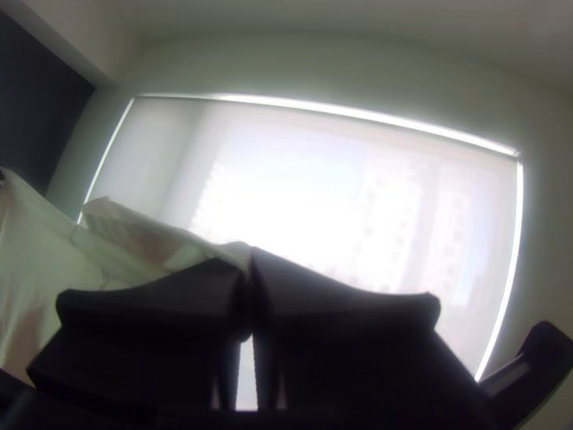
Give me the range from the camera to the spot at column 361, row 198. (in inches) -> approx. 35.8 inches
Camera distance of the spot at column 157, row 203 (inches)? -> approx. 41.6 inches
Okay, the spot at column 380, row 212 versus the spot at column 56, row 67: which one's closer to the camera? -> the spot at column 380, row 212
Which is farther out, the spot at column 118, row 22 or the spot at column 240, row 125? -> the spot at column 118, row 22
If I'm looking through this camera, how far away is the spot at column 328, row 240 (inches)? -> approx. 35.1 inches
